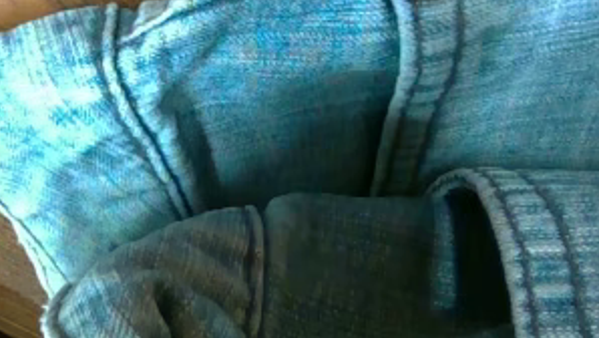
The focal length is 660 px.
> Could you estimate how far the spot at pixel (39, 147) is from the camera? Give it in m. Format: JSON
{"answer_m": 0.12}
> Is it the spot at pixel (250, 5) or the spot at pixel (505, 149) that's farther from the camera? Format: JSON
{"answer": "spot at pixel (505, 149)"}
> I need the actual distance from the spot at pixel (513, 9) to the spot at pixel (505, 149), not the on-screen one. Give it in m. Format: JSON
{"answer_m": 0.03}
> I'd like the distance from the camera to the spot at pixel (394, 172). Give it in m. Format: JSON
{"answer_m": 0.14}
> From this vantage point, how far off is the spot at pixel (513, 9)? Give it in m. Format: JSON
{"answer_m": 0.12}
> Estimate depth: the spot at pixel (394, 244). Give it in m. Format: JSON
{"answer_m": 0.13}
> How far off is the spot at pixel (206, 65) from whoever took this picture? Give it in m. Format: JSON
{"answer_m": 0.12}
